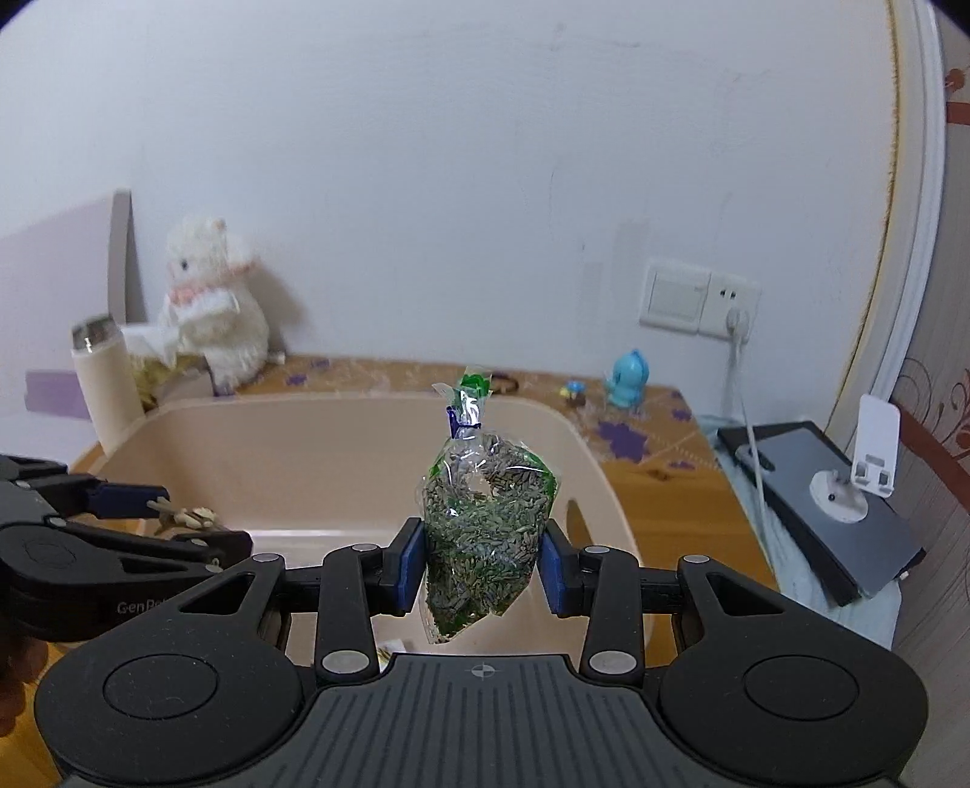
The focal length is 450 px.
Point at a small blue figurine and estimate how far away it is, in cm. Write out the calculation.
Pixel: (631, 370)
Opposite edges: (618, 407), (634, 349)
Apparent size = √((634 - 618)² + (407 - 349)²) = 60 px
True size ≈ 7.6 cm
Distance = focal length × true size / apparent size = 450 × 7.6 / 60 = 57.0 cm
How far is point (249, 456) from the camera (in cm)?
30.1
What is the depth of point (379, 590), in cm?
9.0
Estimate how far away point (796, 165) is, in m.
0.429
